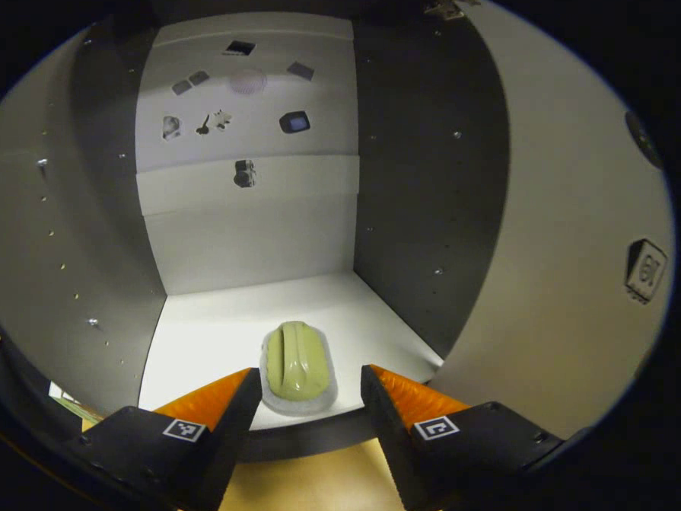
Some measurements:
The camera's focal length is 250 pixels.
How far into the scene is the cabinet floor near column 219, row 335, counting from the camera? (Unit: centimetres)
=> Around 27.2 centimetres.
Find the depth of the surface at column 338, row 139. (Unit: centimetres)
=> Around 35.4 centimetres.
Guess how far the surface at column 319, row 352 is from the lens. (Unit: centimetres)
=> Around 23.1 centimetres.
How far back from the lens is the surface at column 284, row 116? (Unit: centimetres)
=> Around 30.9 centimetres.
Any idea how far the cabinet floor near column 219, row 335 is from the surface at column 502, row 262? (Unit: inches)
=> Around 12.7 inches.
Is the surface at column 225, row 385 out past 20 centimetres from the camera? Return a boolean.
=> False
